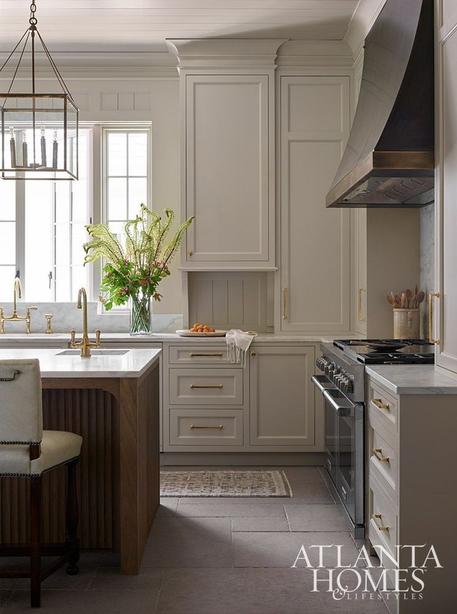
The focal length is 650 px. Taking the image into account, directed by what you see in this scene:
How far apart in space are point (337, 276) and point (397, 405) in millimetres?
2320

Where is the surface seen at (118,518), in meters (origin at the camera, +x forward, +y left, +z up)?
(2.97, 0.50, -0.97)

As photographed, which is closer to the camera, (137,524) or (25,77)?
(137,524)

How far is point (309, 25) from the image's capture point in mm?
4352

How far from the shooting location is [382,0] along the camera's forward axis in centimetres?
372

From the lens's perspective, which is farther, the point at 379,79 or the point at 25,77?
the point at 25,77

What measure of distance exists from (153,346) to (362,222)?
64.8 inches

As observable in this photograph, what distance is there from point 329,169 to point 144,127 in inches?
58.6

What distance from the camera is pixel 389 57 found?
3.23 meters

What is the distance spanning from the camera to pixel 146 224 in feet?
16.4

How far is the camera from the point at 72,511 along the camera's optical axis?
279cm

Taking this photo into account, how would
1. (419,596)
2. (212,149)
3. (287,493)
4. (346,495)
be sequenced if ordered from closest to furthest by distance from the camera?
(419,596)
(346,495)
(287,493)
(212,149)

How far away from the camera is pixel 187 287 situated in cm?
484

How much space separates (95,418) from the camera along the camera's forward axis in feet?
9.73

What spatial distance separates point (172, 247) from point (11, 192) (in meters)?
1.45

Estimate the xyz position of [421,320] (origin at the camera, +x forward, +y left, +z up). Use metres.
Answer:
(4.06, -1.21, -0.09)

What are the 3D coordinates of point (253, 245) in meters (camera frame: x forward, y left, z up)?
(4.64, -0.17, 0.44)

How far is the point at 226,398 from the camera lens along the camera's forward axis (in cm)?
448

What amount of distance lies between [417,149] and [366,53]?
1287 millimetres

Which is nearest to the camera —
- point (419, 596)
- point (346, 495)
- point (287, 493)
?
point (419, 596)

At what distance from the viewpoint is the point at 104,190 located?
5.09 meters

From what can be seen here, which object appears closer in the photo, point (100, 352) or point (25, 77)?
point (100, 352)

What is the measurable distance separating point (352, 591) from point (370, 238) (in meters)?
2.31
